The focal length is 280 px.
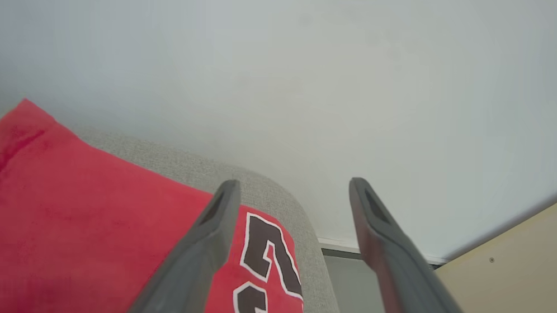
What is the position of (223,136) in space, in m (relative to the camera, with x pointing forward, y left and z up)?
(0.378, 0.072, 0.026)

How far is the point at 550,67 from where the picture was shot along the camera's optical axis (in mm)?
369

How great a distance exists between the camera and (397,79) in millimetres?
351

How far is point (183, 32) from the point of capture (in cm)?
29.4

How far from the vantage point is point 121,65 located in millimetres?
308

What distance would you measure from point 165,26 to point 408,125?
33.6 centimetres

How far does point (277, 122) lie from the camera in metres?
0.37

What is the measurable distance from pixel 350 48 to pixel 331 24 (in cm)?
3.7

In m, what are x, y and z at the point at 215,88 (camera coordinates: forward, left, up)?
(0.335, 0.073, 0.079)

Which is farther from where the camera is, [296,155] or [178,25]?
[296,155]

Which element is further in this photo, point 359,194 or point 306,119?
point 306,119

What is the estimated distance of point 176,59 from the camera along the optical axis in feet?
1.02

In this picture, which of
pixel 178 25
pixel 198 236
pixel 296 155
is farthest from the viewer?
pixel 296 155

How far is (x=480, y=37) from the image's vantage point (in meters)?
0.33

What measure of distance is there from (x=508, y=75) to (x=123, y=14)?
0.48 metres

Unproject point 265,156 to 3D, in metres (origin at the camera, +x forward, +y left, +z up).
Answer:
(0.407, 0.018, 0.000)

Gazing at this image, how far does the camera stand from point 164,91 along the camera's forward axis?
0.33 meters

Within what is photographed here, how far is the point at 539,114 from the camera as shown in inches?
16.82

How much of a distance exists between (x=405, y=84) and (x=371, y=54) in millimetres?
70

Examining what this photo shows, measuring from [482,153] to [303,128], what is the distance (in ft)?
1.15

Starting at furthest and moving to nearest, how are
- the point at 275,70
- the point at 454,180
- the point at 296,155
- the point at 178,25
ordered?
the point at 454,180
the point at 296,155
the point at 275,70
the point at 178,25

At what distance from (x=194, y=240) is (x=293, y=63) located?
281 millimetres

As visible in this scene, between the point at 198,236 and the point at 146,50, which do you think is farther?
the point at 146,50
